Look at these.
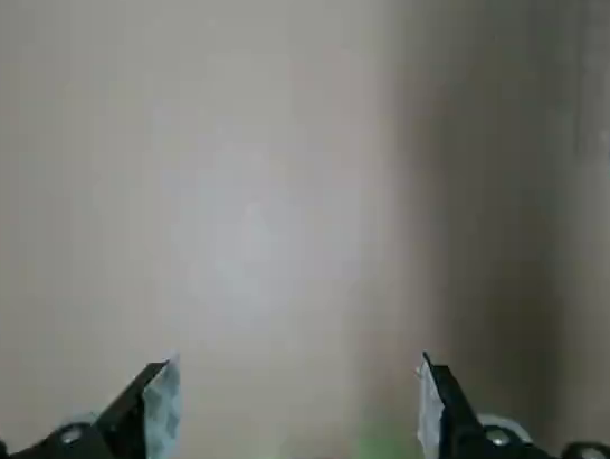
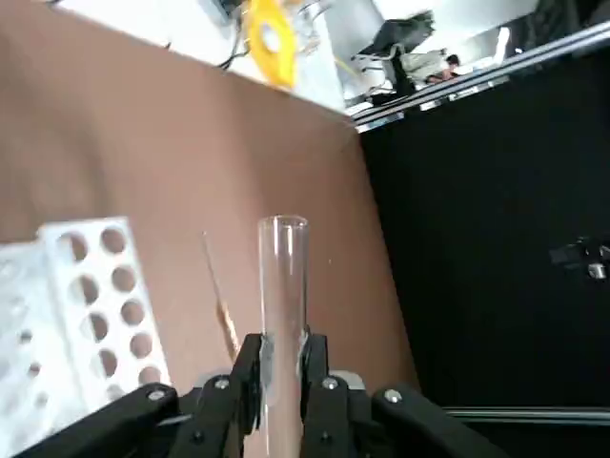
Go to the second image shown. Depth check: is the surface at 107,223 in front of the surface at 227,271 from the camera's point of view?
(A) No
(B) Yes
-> B
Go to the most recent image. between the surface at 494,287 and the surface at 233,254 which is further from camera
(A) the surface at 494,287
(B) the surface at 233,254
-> A
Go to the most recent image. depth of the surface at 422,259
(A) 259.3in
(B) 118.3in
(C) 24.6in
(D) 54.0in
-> D
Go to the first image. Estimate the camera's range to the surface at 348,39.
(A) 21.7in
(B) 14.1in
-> A
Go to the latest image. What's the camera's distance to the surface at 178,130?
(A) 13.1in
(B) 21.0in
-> B
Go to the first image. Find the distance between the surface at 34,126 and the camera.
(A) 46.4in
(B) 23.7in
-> B
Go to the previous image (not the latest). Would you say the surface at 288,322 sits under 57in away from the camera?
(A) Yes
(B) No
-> A
